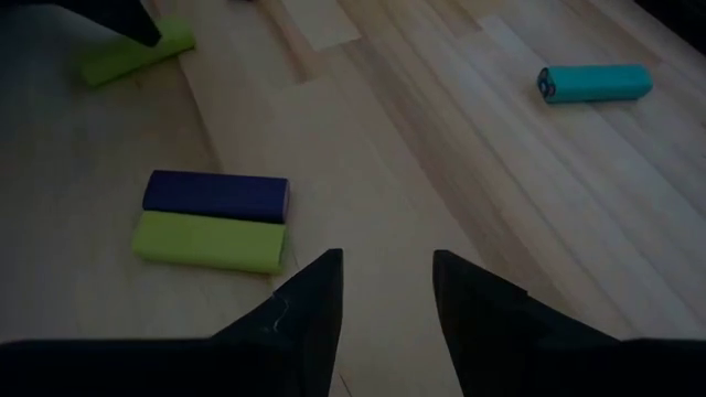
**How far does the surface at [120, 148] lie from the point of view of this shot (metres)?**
about 0.220 meters

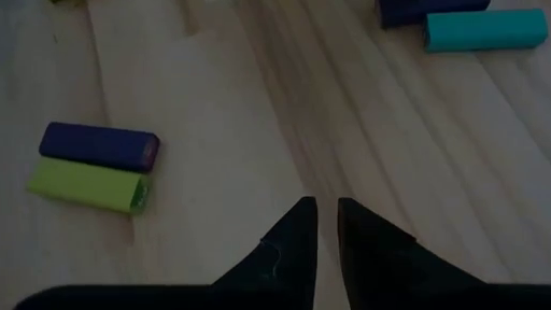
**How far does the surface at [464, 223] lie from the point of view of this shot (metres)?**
about 0.195 meters

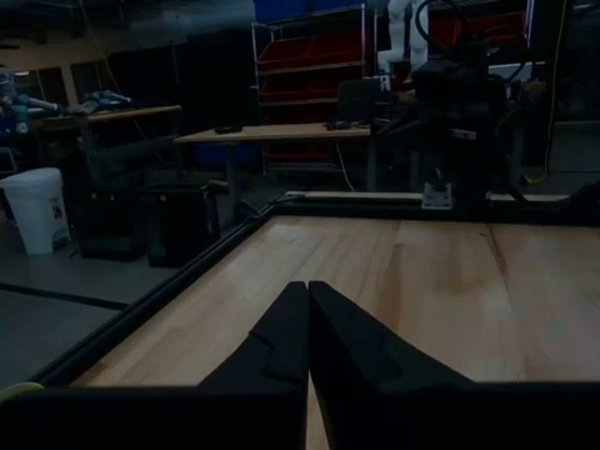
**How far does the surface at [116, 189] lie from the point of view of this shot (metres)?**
about 2.764 meters

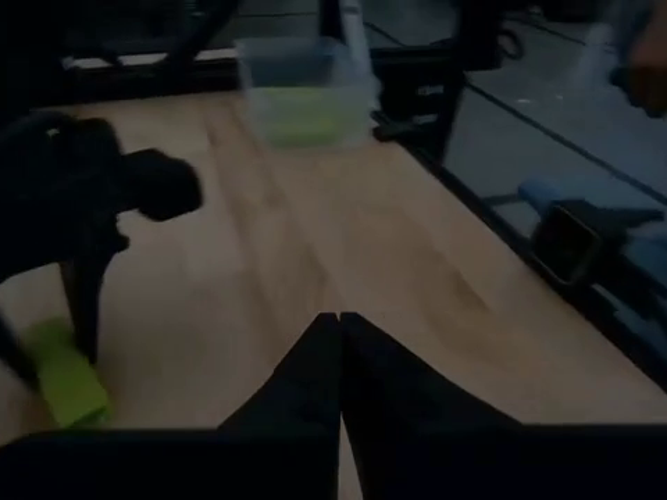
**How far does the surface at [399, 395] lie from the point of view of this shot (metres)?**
about 0.066 meters

